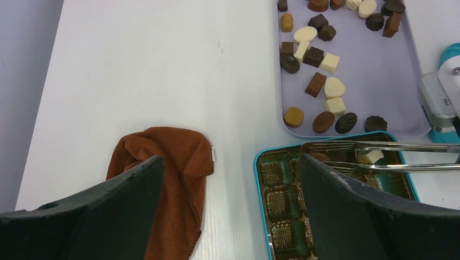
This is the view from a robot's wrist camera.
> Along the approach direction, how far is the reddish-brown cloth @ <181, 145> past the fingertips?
Around 132 mm forward.
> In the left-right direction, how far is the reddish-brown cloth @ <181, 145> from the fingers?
Close to 78 mm to the left.
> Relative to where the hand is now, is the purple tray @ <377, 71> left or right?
I'm going with right.
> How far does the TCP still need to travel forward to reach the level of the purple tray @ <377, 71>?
About 231 mm along the axis.
